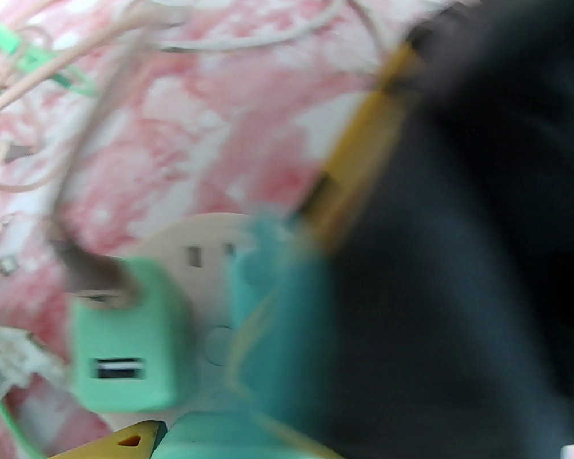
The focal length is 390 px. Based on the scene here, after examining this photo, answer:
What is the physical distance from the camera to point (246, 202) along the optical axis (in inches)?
7.12

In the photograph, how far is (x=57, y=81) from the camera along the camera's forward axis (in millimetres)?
205

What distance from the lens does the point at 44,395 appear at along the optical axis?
0.138 metres

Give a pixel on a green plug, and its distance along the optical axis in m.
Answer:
(214, 458), 0.060 m

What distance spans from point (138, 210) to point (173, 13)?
0.139 metres

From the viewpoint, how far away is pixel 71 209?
173 millimetres

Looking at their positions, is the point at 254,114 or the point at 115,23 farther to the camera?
the point at 115,23

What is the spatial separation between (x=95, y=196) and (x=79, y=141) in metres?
0.040

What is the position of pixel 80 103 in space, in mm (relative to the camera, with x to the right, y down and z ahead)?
(-122, -78, 199)

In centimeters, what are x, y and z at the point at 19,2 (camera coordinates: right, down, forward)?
(-24.9, -22.8, 24.8)

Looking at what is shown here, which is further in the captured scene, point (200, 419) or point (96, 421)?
point (96, 421)

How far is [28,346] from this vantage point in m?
0.129

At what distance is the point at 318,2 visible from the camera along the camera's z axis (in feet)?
0.804

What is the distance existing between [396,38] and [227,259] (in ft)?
0.660

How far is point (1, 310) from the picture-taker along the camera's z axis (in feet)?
0.494

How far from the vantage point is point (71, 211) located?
17.3 centimetres

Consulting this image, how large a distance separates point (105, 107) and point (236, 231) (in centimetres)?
12.5

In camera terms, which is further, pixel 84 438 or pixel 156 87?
pixel 156 87
